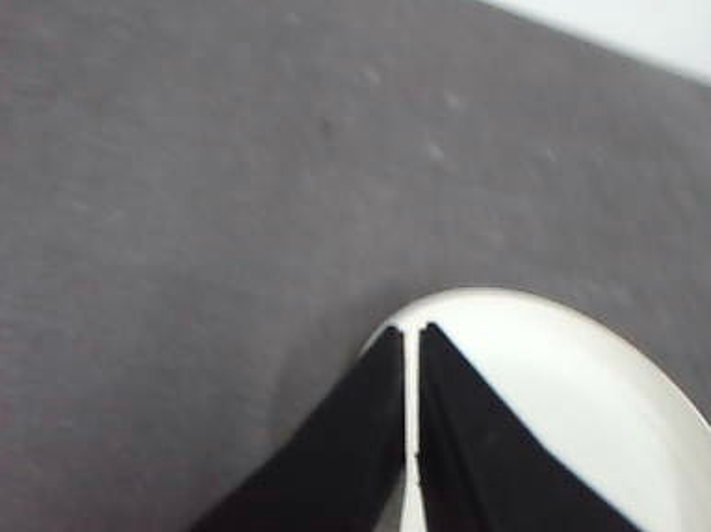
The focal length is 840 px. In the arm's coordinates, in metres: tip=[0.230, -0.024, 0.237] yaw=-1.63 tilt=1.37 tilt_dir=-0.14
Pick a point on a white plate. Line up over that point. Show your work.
White plate: at (604, 445)
Spot straight below the gripper: below the image
Error right in the image ≈ 0.181 m
Error up in the image ≈ 0.186 m
Image right, in the arm's axes = (cos(yaw), sin(yaw)) = (cos(-1.63), sin(-1.63)) = (-0.059, -0.998)
Image up, in the arm's axes = (-sin(yaw), cos(yaw)) = (0.998, -0.059)
Move = error right × image right + error up × image up = 0.181 × (-0.059, -0.998) + 0.186 × (0.998, -0.059) = (0.175, -0.192) m
Target = tip + move = (0.230, -0.024) + (0.175, -0.192) = (0.405, -0.216) m
Length of the move = √(0.175² + (-0.192)²) = 0.260 m
Already lined up (within 0.02 m)? 0.260 ≥ 0.02, so no
